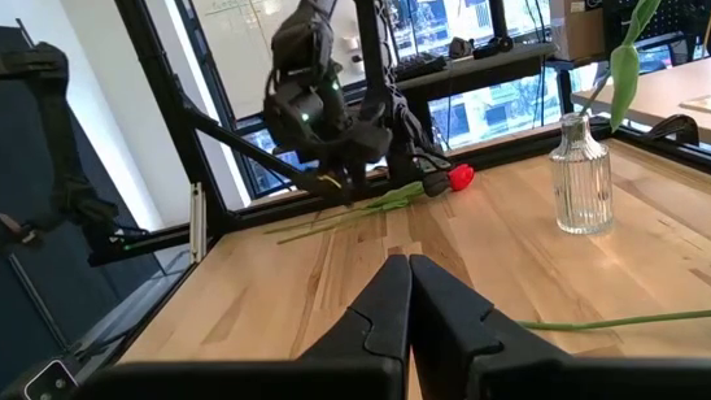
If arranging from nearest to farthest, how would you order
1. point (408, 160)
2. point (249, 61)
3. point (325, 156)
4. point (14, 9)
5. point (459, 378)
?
point (459, 378), point (325, 156), point (408, 160), point (14, 9), point (249, 61)

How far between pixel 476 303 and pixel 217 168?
80.0cm

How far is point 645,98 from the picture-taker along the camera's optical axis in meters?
0.931

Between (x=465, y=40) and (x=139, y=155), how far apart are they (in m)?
3.042

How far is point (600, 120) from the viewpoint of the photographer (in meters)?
0.770

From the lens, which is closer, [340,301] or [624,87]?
[624,87]

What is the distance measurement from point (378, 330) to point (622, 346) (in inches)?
12.46

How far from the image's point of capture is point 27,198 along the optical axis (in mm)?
2255

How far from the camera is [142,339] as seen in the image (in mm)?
509

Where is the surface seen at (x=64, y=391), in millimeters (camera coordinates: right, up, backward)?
(-260, -171, -383)

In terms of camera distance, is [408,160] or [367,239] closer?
[367,239]

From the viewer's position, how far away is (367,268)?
0.526m

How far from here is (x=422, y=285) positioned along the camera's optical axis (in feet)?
0.281

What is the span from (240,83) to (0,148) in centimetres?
163.8

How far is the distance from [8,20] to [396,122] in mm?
3038

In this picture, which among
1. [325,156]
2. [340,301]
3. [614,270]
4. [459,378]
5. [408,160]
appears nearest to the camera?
[459,378]

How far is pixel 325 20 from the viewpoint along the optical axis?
0.582m

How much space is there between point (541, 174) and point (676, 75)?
72.6 centimetres

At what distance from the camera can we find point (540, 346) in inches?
2.39

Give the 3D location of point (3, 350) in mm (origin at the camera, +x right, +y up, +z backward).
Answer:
(-1624, -692, -1993)

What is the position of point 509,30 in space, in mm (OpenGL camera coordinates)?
(537, 590, -1443)

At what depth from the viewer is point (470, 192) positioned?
0.669 metres

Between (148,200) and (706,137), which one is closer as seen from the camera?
(706,137)
